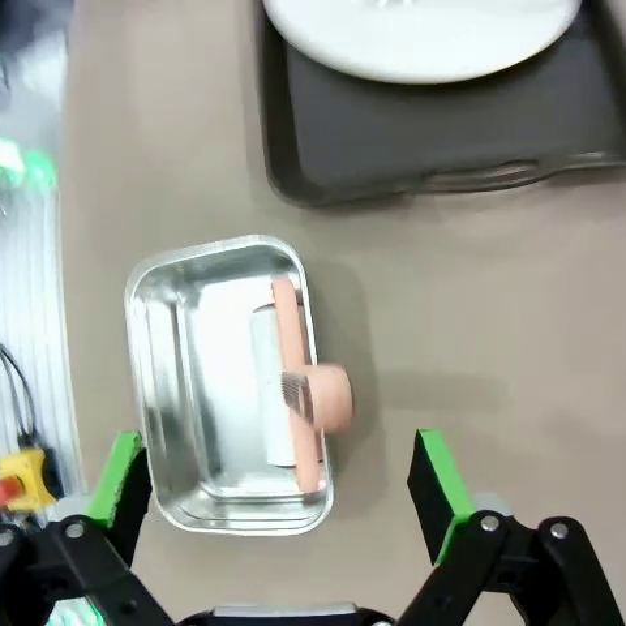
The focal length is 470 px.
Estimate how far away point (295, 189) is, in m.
0.319
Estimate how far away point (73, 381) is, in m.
0.396
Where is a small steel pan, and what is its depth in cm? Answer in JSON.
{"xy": [185, 393], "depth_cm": 35.4}
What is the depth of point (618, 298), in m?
0.271
